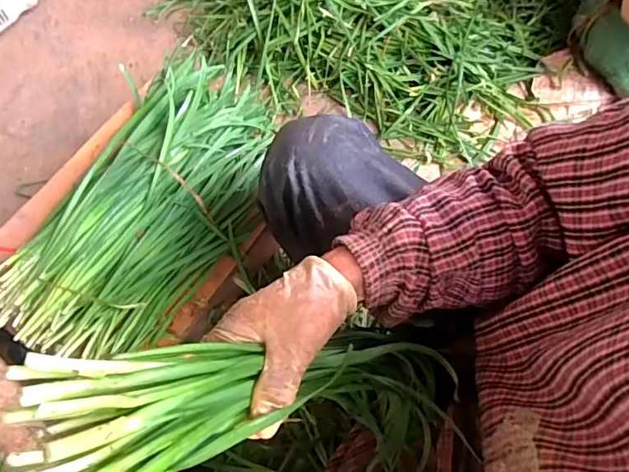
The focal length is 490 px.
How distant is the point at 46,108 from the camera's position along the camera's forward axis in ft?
3.391

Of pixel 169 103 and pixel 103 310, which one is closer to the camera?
pixel 103 310

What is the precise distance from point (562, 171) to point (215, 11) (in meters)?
0.949

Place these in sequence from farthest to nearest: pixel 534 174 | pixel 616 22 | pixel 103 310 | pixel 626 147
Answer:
pixel 616 22
pixel 103 310
pixel 534 174
pixel 626 147

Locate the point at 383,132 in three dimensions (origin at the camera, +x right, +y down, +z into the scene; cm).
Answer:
(14.4, -21.5, 102.0)

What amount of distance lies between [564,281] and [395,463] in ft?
0.870

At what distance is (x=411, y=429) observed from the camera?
1.601 feet

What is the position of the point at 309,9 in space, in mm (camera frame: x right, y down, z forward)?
(-11, -461, 993)

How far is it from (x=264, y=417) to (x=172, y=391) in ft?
0.233

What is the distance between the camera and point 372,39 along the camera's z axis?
3.303 ft

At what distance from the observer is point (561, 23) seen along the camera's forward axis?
3.611ft

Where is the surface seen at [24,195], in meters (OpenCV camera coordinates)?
(-0.576, -0.081, 0.955)

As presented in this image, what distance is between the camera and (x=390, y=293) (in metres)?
0.378

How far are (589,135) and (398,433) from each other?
32.8 cm

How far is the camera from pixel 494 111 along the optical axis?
1.015 meters

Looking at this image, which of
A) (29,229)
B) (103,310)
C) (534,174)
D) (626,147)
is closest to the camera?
(626,147)

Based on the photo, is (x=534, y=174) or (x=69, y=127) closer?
(x=534, y=174)

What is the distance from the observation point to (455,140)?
3.265 feet

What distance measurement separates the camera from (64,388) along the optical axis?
236mm

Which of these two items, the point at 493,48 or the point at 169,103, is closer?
the point at 169,103

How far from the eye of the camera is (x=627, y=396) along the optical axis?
231 millimetres

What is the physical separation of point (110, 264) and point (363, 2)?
733 mm

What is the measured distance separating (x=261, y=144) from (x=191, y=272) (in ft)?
0.690
